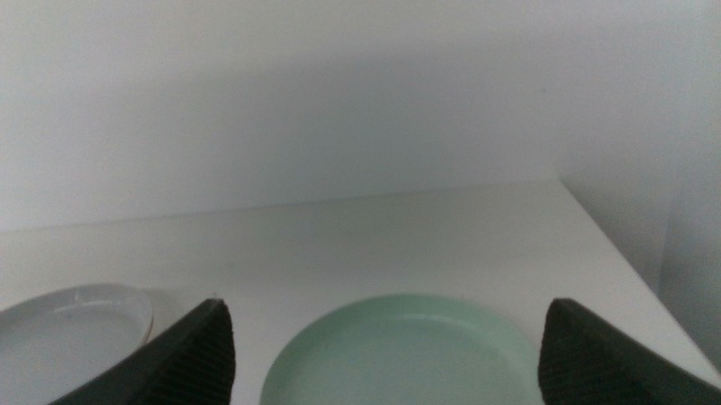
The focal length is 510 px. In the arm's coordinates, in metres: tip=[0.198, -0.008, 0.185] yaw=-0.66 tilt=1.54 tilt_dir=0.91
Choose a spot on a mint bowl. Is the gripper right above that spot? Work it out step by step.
Mint bowl: pixel (401, 351)
Going straight down, the gripper lands: below the image
Offset right in the image ~ 0.004 m
Offset up in the image ~ 0.216 m
Image right, in the arm's axes = (cos(yaw), sin(yaw)) = (cos(-0.66), sin(-0.66)) = (0.790, -0.613)
Image up, in the arm's axes = (-sin(yaw), cos(yaw)) = (0.613, 0.790)
Move = offset right * image right + offset up * image up = 0.004 * (0.790, -0.613) + 0.216 * (0.613, 0.790) = (0.136, 0.168) m
Goal = tip + move = (0.198, -0.008) + (0.136, 0.168) = (0.334, 0.160) m
Distance to move = sqrt(0.136**2 + 0.168**2) = 0.216 m
Lined up (within 0.02 m)? 0.216 >= 0.02, so no
